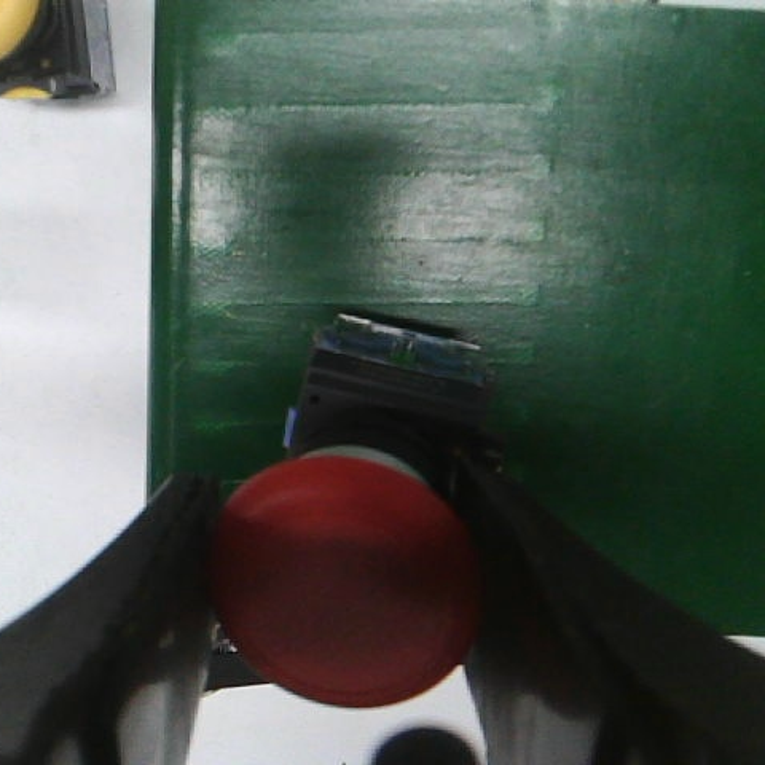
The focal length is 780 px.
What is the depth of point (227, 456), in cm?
19.1
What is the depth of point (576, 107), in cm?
17.4
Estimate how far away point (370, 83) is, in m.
0.17
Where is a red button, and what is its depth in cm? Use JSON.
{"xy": [345, 566], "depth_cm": 10.6}
